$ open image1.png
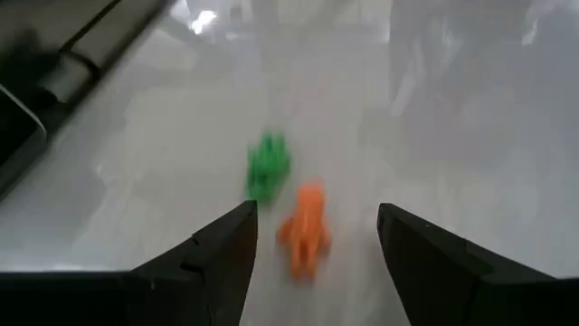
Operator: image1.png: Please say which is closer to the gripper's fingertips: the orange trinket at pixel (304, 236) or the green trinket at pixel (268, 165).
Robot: the orange trinket
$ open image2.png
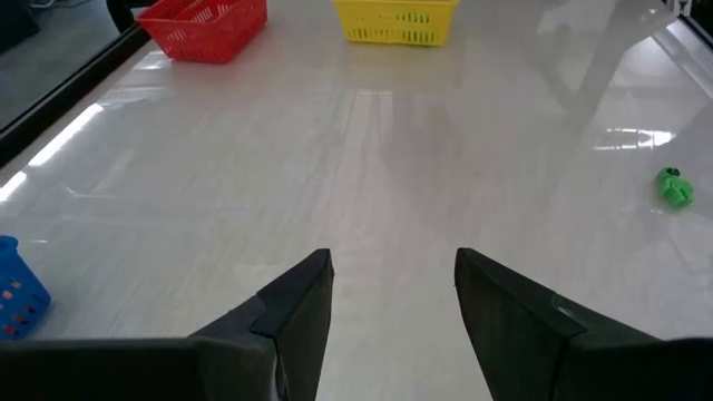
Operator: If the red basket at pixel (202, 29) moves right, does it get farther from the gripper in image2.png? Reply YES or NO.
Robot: NO
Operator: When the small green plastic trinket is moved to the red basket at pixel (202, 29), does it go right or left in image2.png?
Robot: left
